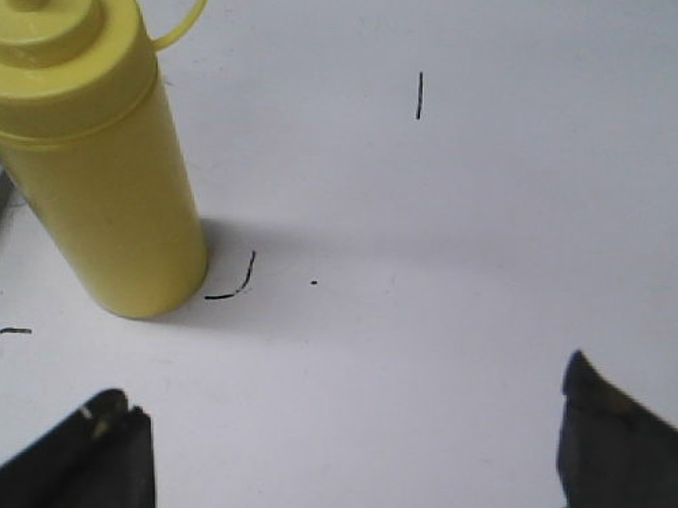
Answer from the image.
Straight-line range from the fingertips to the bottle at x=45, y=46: 14.8 cm.
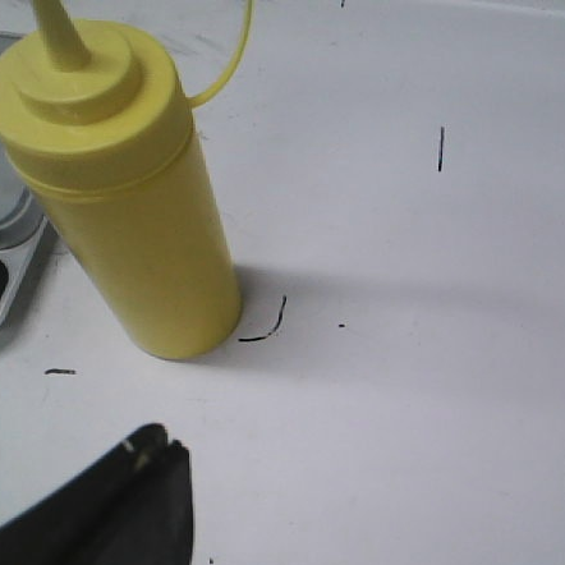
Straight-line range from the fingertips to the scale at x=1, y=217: 29.7 cm.
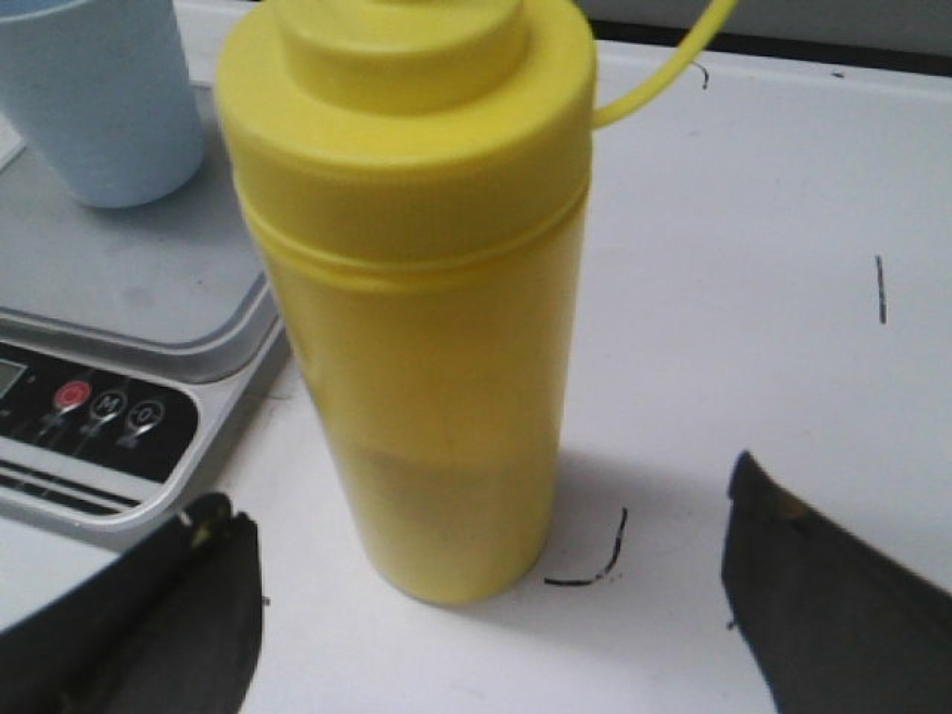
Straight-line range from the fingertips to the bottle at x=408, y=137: 6.3 cm.
